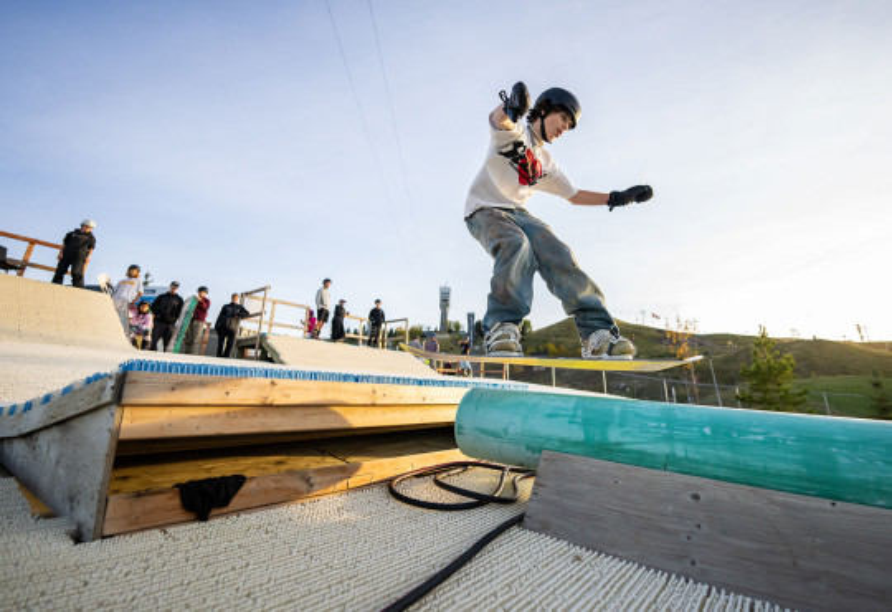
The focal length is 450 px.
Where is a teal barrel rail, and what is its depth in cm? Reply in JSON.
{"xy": [684, 442], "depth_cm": 180.4}
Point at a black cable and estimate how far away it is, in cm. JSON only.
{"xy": [458, 488], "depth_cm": 228.1}
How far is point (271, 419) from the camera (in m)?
2.115
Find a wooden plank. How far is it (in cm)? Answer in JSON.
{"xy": [275, 480], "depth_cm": 203.5}
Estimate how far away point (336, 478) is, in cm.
224.4
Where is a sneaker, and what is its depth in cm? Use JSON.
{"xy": [608, 346], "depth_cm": 322.1}
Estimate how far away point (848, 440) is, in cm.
159.2
